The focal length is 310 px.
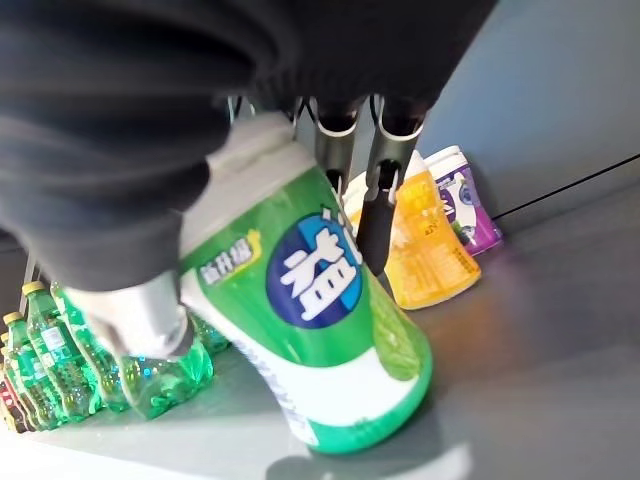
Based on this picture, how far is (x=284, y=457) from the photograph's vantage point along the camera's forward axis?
0.407 feet

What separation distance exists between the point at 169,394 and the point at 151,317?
0.771ft

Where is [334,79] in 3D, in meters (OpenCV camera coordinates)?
(0.007, -0.041, 0.074)

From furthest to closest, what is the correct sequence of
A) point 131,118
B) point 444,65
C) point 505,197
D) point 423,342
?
1. point 505,197
2. point 423,342
3. point 444,65
4. point 131,118

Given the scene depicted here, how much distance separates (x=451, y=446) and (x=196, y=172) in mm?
100

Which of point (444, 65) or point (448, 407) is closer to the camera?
point (444, 65)

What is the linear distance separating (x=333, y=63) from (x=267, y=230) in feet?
0.130

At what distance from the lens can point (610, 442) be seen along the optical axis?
0.069 m

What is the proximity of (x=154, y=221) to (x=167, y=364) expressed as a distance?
0.834ft

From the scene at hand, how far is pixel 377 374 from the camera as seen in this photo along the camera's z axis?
0.091 m

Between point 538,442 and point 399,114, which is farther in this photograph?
point 399,114

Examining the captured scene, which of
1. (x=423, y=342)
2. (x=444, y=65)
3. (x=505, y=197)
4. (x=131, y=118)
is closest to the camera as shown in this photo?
(x=131, y=118)

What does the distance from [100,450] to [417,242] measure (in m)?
0.290

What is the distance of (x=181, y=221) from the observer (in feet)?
0.224

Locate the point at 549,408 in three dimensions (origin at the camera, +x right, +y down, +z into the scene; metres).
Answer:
(0.068, 0.043, 0.088)

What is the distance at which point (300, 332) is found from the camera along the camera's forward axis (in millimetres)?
85

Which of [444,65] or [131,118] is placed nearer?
[131,118]

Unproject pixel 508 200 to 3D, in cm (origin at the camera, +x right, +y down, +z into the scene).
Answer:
(24.1, -6.5, 37.6)

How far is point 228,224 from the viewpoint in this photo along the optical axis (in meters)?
0.075

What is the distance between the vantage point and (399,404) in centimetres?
9.2

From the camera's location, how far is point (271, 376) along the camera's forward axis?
91 millimetres

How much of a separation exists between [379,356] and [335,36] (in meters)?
0.079

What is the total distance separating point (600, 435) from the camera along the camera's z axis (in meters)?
0.072
